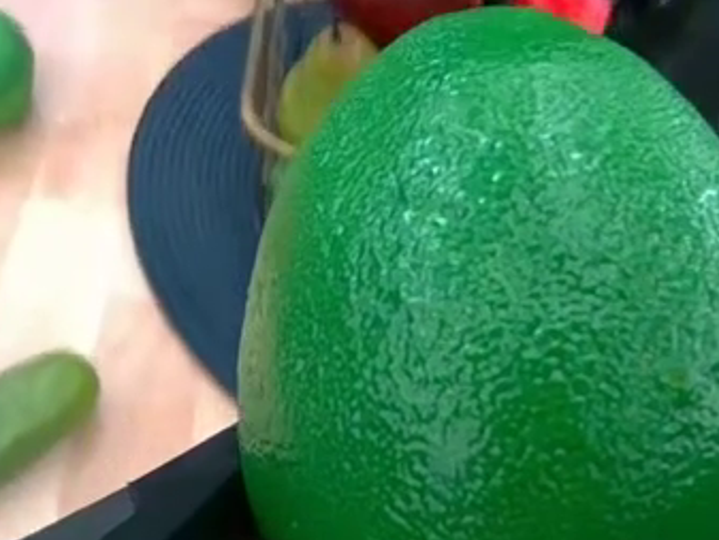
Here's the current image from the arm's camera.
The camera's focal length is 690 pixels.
- shallower of the spot at pixel (489, 216) and the spot at pixel (344, 24): spot at pixel (489, 216)
- distance from camera to the spot at pixel (60, 28) (inches): 17
- the spot at pixel (199, 124) depth from viewpoint (inches): 16
